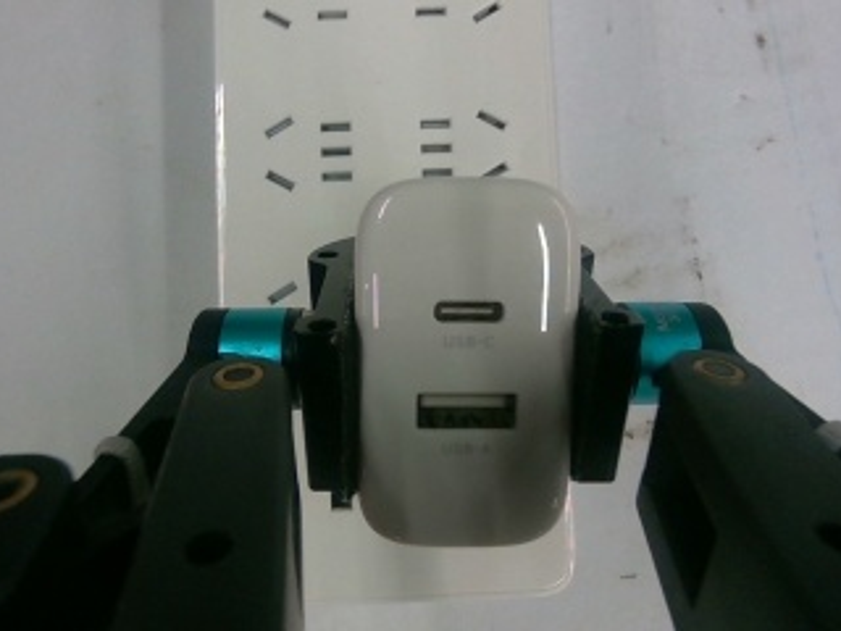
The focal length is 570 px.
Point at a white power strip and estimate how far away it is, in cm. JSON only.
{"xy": [382, 93], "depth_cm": 14.5}
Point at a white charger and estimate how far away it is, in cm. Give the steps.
Location: (466, 272)
Endpoints: (466, 180), (466, 545)
Size in the image = 545 − 180 = 365 px
True size ≈ 5.7 cm
Depth = focal length × true size ÷ size in the image = 570 × 5.7 ÷ 365 = 8.9 cm
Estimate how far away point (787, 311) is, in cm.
17.2
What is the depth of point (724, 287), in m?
0.173
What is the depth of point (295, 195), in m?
0.144
